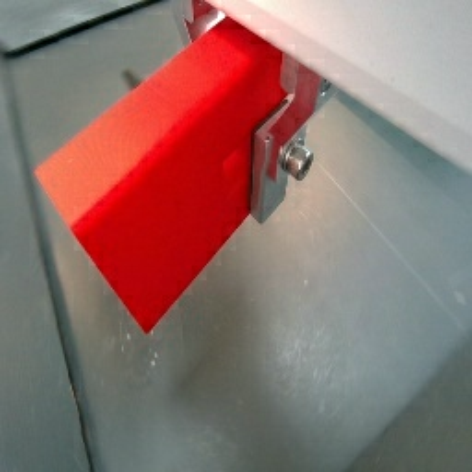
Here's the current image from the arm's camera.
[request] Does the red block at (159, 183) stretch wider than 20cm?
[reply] No.
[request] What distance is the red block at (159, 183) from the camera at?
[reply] The camera is 9.3cm from the red block at (159, 183).
